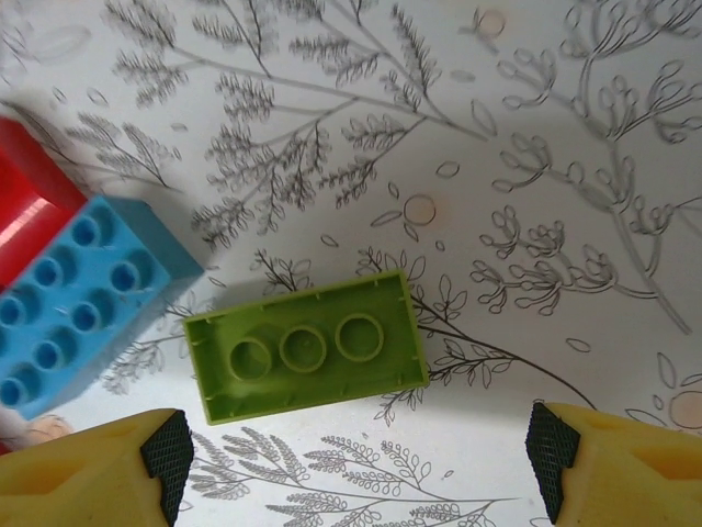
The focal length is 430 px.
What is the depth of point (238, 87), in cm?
12.8
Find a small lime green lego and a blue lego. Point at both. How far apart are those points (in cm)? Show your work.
Small lime green lego: pixel (340, 343), depth: about 11.8 cm
Blue lego: pixel (108, 275), depth: about 11.2 cm
Offset in the image plane: about 6.4 cm
Depth offset = 11.8 - 11.2 = 0.6 cm
Straight-line distance = sqrt(offset in the image plane^2 + depth offset^2) = sqrt(6.4^2 + 0.6^2) = 6.4 cm
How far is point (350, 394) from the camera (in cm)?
12.0
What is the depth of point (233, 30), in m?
0.127
